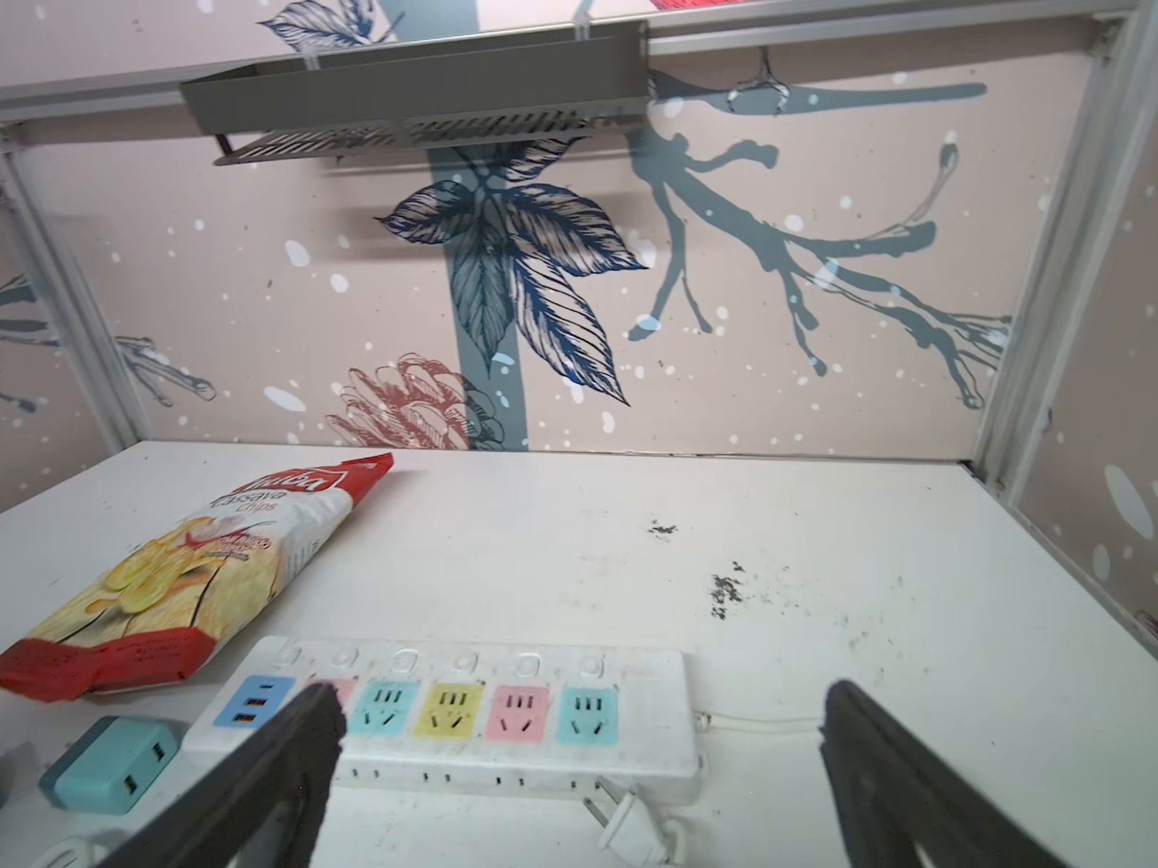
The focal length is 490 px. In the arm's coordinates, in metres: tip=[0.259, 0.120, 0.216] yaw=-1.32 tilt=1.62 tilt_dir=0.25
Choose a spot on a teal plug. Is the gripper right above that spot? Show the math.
Teal plug: at (117, 757)
Where the gripper would land: below the image
Offset right in the image ≈ -0.274 m
Offset up in the image ≈ 0.120 m
Image right, in the arm's axes = (cos(yaw), sin(yaw)) = (cos(-1.32), sin(-1.32)) = (0.248, -0.969)
Image up, in the arm's axes = (-sin(yaw), cos(yaw)) = (0.969, 0.248)
Move = offset right × image right + offset up × image up = -0.274 × (0.248, -0.969) + 0.120 × (0.969, 0.248) = (0.048, 0.295) m
New position = tip + move = (0.259, 0.120) + (0.048, 0.295) = (0.307, 0.415) m
Distance to move = √(0.048² + 0.295²) = 0.299 m
Lined up (within 0.02 m)? 0.299 ≥ 0.02, so no
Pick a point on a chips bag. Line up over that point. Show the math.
Chips bag: at (142, 628)
Where the gripper would land: below the image
Offset right in the image ≈ -0.315 m
Offset up in the image ≈ 0.197 m
Image right, in the arm's axes = (cos(yaw), sin(yaw)) = (cos(-1.32), sin(-1.32)) = (0.248, -0.969)
Image up, in the arm's axes = (-sin(yaw), cos(yaw)) = (0.969, 0.248)
Move = offset right × image right + offset up × image up = -0.315 × (0.248, -0.969) + 0.197 × (0.969, 0.248) = (0.113, 0.354) m
New position = tip + move = (0.259, 0.120) + (0.113, 0.354) = (0.372, 0.474) m
Distance to move = √(0.113² + 0.354²) = 0.372 m
Lined up before the move (within 0.02 m)? 0.372 ≥ 0.02, so no
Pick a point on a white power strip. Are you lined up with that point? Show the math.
White power strip: at (465, 715)
Where the gripper would land: below the image
Offset right in the image ≈ -0.076 m
Offset up in the image ≈ 0.135 m
Image right, in the arm's axes = (cos(yaw), sin(yaw)) = (cos(-1.32), sin(-1.32)) = (0.248, -0.969)
Image up, in the arm's axes = (-sin(yaw), cos(yaw)) = (0.969, 0.248)
Move = offset right × image right + offset up × image up = -0.076 × (0.248, -0.969) + 0.135 × (0.969, 0.248) = (0.112, 0.107) m
New position = tip + move = (0.259, 0.120) + (0.112, 0.107) = (0.371, 0.227) m
Distance to move = √(0.112² + 0.107²) = 0.155 m
Lined up (within 0.02 m)? 0.155 ≥ 0.02, so no
